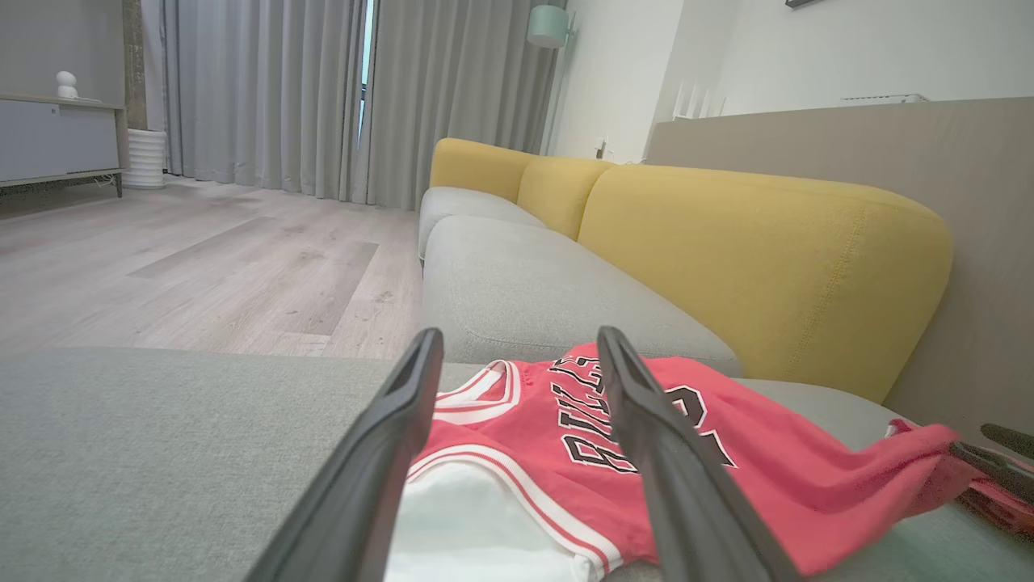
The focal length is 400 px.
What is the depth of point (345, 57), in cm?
292.4
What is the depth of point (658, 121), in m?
1.783
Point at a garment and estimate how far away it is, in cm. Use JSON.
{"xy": [522, 421], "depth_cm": 29.4}
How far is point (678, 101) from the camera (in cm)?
169.0
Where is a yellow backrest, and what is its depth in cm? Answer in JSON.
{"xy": [798, 261], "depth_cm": 70.4}
